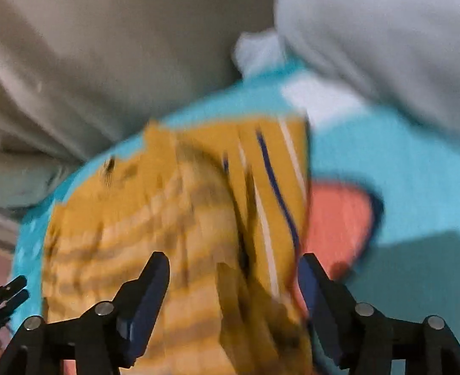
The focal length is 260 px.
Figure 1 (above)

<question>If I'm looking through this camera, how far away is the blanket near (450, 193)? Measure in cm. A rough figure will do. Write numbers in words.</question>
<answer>thirteen centimetres</answer>
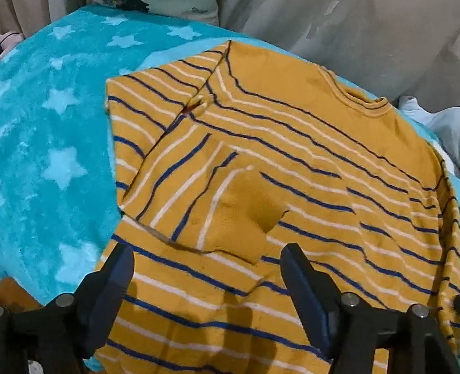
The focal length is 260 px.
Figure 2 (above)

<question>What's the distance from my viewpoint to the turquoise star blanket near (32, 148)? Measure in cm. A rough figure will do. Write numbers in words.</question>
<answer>twenty-four centimetres</answer>
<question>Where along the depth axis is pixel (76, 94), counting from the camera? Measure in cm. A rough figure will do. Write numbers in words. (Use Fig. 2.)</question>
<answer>twenty-nine centimetres</answer>
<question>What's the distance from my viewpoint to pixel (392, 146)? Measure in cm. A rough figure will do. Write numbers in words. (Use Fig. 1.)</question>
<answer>sixteen centimetres</answer>
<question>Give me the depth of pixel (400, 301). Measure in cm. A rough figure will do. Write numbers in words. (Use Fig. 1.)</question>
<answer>thirteen centimetres</answer>
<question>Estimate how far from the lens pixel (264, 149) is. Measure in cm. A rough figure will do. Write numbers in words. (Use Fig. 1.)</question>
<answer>twenty-one centimetres</answer>
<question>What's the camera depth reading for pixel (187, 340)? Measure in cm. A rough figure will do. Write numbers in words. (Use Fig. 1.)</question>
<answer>fifteen centimetres</answer>
